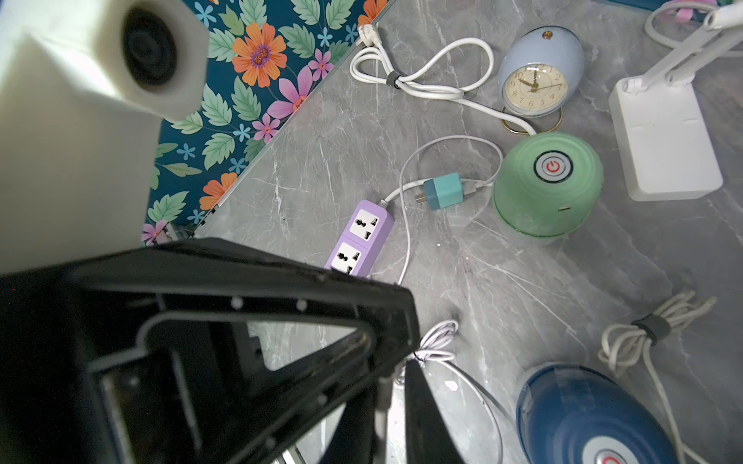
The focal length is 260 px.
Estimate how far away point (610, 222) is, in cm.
29.1
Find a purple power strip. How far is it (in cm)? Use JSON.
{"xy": [364, 237], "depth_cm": 34.9}
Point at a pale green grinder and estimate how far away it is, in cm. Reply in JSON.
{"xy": [546, 184], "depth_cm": 21.6}
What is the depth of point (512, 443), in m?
0.26
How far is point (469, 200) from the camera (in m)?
0.35
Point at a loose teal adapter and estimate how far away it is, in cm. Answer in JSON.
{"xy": [441, 193], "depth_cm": 32.1}
